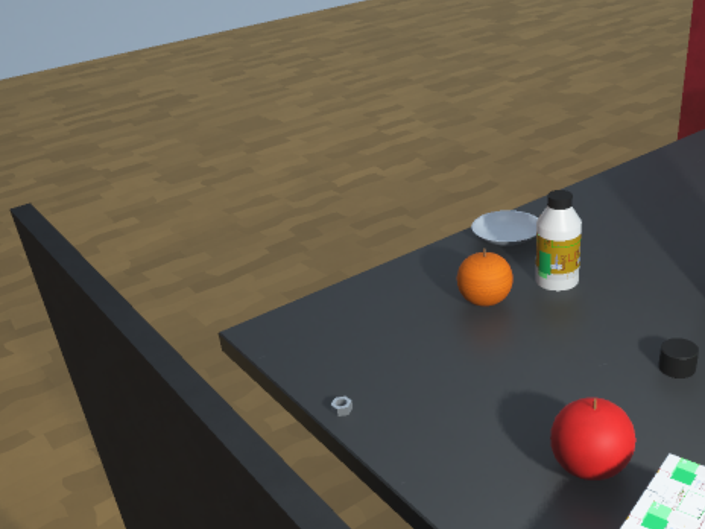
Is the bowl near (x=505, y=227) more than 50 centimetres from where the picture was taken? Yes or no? Yes
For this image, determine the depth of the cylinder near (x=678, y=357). 82.5 centimetres
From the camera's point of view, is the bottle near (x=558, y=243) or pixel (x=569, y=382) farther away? The bottle near (x=558, y=243)
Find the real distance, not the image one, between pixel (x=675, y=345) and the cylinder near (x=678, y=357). 2.2 centimetres
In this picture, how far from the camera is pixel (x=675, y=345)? 84.3 centimetres
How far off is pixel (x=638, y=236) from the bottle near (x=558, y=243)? 20.2 centimetres
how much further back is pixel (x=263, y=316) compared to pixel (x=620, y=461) 34.5 centimetres
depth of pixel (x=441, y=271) 109.0 centimetres
